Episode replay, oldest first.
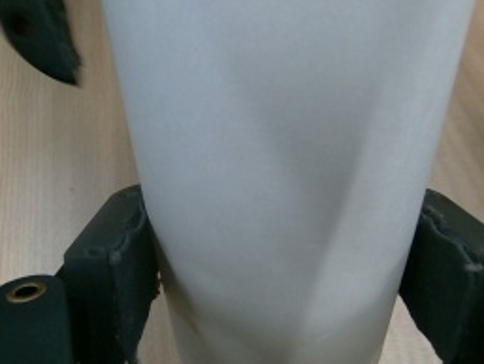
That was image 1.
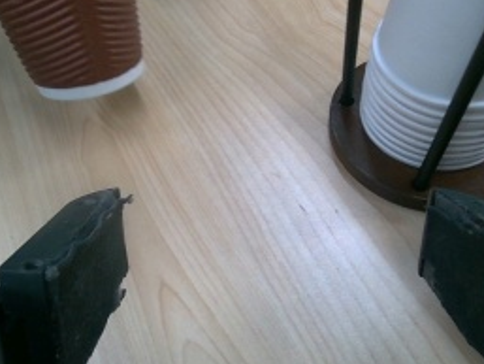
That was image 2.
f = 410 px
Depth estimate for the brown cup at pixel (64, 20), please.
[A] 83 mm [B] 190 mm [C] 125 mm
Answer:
B
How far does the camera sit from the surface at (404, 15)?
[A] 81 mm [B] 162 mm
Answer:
B
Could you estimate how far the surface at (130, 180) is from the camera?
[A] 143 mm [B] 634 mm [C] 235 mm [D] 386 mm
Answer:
C
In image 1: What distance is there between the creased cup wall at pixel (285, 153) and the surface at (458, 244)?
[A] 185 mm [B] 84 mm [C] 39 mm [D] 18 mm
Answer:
C
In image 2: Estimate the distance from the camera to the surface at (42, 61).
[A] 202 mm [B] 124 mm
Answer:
A
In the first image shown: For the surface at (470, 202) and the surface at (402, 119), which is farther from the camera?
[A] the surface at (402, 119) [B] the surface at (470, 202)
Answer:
B
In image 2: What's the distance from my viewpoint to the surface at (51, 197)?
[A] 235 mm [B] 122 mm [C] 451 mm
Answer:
A
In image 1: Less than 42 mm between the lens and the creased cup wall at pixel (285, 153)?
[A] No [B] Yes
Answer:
A
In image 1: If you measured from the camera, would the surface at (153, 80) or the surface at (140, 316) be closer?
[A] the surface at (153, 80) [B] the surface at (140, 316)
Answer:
A
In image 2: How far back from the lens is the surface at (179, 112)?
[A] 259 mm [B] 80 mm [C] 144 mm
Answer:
A
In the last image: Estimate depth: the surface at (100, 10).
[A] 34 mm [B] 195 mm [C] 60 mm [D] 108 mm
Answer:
B
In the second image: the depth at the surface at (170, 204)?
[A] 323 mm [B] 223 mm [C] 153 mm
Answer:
B
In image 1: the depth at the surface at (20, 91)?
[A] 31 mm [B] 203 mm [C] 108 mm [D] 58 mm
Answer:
B
